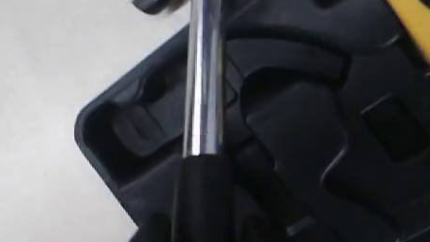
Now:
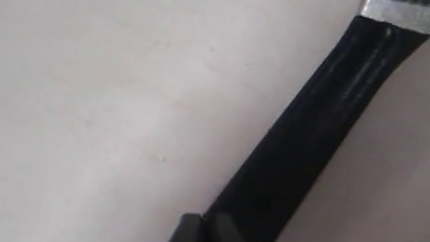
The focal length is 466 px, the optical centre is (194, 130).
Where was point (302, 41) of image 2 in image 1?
out of view
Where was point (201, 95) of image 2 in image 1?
out of view
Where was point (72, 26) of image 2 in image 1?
out of view
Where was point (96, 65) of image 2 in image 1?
out of view
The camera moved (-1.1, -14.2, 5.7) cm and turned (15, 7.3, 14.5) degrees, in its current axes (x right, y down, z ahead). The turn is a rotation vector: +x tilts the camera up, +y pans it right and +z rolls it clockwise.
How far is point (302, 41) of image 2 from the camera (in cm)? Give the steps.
In image 1: out of view, so can't triangulate
Estimated depth ≈ 15.6 cm
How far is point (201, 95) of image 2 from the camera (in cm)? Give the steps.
In image 1: out of view, so can't triangulate
Estimated depth ≈ 16.0 cm
